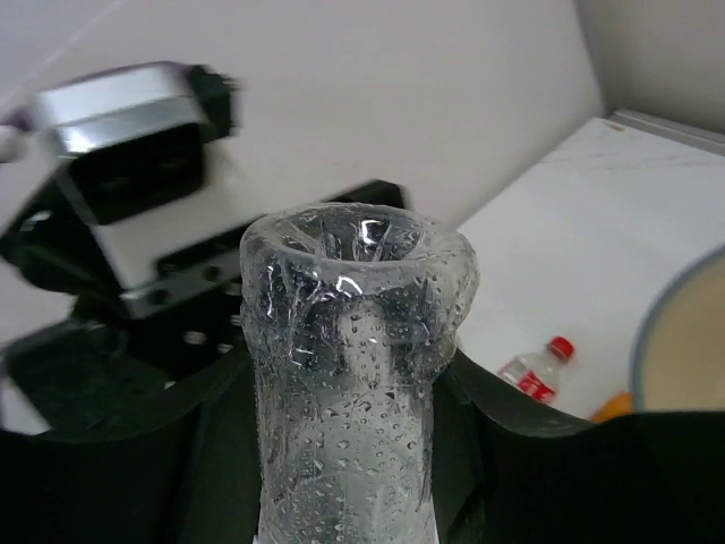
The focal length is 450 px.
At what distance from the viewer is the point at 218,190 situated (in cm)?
16.5

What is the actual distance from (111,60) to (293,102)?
0.719 ft

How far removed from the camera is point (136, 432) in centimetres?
6.6

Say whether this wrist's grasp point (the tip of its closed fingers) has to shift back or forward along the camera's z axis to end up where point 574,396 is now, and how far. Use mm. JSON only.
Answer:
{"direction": "forward", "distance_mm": 373}

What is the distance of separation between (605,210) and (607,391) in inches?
11.09

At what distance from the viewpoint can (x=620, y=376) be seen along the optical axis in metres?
0.51

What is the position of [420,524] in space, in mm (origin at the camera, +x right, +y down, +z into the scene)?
(15, 68, 122)

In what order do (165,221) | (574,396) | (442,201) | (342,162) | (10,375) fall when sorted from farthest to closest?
1. (442,201)
2. (342,162)
3. (574,396)
4. (165,221)
5. (10,375)

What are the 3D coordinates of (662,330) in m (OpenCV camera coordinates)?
(0.192, 0.036, 0.286)

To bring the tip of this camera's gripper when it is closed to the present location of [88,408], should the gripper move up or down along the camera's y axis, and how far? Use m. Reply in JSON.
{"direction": "down", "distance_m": 0.020}

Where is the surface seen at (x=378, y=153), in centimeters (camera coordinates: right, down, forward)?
(2.2, -18.8, 69.1)

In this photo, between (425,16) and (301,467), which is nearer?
(301,467)

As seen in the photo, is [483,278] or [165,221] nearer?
[165,221]

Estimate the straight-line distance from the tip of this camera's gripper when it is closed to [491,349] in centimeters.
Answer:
50.7

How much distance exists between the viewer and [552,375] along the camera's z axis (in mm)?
536

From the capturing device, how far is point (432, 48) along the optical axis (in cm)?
64.5

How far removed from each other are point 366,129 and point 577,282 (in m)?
0.37

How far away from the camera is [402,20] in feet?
2.01

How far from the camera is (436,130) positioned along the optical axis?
2.330 feet

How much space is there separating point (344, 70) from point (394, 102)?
9.0cm

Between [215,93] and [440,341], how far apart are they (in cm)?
10.1

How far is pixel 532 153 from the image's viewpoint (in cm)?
79.6

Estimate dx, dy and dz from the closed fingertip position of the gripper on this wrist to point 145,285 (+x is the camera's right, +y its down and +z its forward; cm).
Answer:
(-7.3, -1.6, 1.0)

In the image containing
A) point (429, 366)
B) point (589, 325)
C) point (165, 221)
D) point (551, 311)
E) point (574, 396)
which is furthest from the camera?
point (551, 311)

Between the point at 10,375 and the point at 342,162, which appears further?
the point at 342,162

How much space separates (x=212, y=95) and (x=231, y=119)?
1.2 centimetres

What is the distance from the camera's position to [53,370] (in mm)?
128
